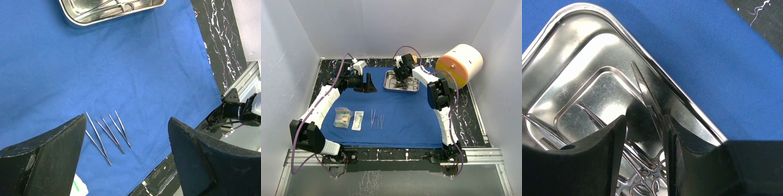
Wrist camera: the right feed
(1) Camera-to-pointed forceps near 644,91 range? Answer in m.
Solution: About 0.155 meters from the camera.
(2) Quick one: depth of point 548,115? Answer in m.
Solution: About 0.166 meters from the camera.
(3) How far away does point 714,64 sit from the point where this was shot? Answer in m.
Solution: 0.144 meters.
(4) Quick one: point 607,49 or point 591,152, which is farther out from the camera?
Solution: My answer is point 607,49.
(5) How much is the distance from the pointed forceps near 644,91 to point 548,115? Answer in m.
Solution: Roughly 0.104 meters in a straight line.
(6) Guess how far point 726,26 is from the lens. Answer in m.
Solution: 0.137 meters, roughly.
(7) Distance of point 607,49 relative to point 634,26? Answer in m.
Solution: Around 0.033 meters.
(8) Depth to point 634,26, please. Answer in m.
Solution: Roughly 0.144 meters.
